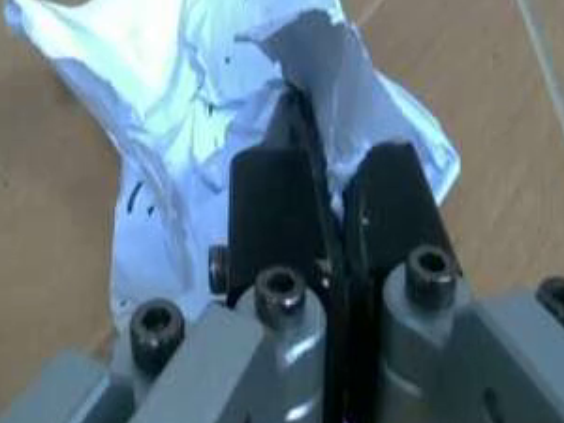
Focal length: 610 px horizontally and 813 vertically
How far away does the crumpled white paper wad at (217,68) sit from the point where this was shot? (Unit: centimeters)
Its depth is about 16.2 cm.
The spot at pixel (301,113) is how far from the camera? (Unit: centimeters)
Close to 13.6 cm.
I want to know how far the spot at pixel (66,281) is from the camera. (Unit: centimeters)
19.4 cm, roughly.
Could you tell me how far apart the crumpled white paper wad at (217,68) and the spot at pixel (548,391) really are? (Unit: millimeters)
About 112 mm apart.
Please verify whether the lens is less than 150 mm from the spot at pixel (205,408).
yes
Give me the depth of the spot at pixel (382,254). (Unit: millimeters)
It's 101 mm away.
